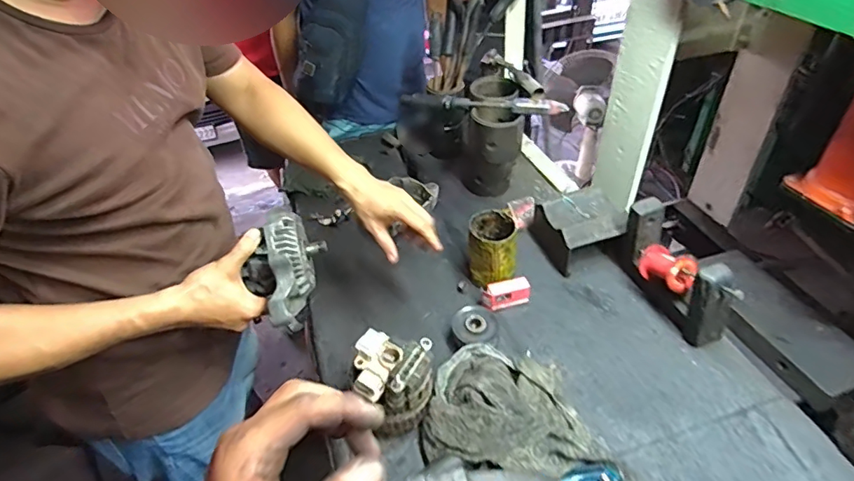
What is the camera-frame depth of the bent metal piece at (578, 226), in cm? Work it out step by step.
Edge pixels: (553, 266), (624, 211)
Physical span parallel to the image plane ≈ 15.3 cm
Span in the image = √((624 − 553)² + (266 − 211)²) = 90 px
Focal length ≈ 500 px
Depth = focal length × physical span ÷ span in the image = 500 × 15.3 ÷ 90 = 85.0 cm
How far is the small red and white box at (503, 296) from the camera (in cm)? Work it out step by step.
Edge pixels: (481, 300), (531, 288)
Physical span parallel to the image plane ≈ 8.1 cm
Span in the image = √((531 − 481)² + (300 − 288)²) = 51 px
Depth = focal length × physical span ÷ span in the image = 500 × 8.1 ÷ 51 = 79.4 cm
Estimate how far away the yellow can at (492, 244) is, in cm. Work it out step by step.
Edge pixels: (489, 209), (485, 287)
Physical span parallel to the image plane ≈ 12.7 cm
Span in the image = √((489 − 485)² + (287 − 209)²) = 78 px
Depth = focal length × physical span ÷ span in the image = 500 × 12.7 ÷ 78 = 81.4 cm
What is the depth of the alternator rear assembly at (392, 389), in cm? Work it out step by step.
Edge pixels: (385, 333), (385, 436)
Physical span parallel to the image plane ≈ 13.3 cm
Span in the image = 436 − 333 = 103 px
Depth = focal length × physical span ÷ span in the image = 500 × 13.3 ÷ 103 = 64.6 cm
